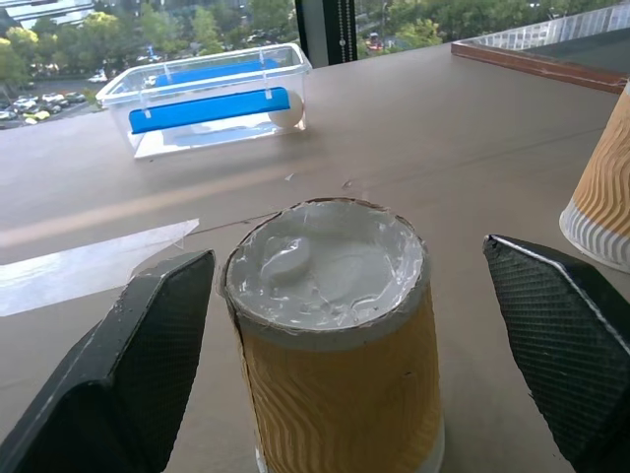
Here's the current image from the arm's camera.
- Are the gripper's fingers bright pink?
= No, they're black.
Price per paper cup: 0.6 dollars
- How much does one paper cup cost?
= One paper cup costs 0.6 dollars.
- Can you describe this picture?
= Two gripper fingers are on either side of an upside-down brown paper cup on a table by a window, with a clear plastic box and another cup nearby.
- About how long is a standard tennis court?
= A standard tennis court is about 23.8 metres long.
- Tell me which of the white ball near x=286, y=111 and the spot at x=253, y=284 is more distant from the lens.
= white ball near x=286, y=111
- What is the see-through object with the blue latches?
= A plastic storage box.
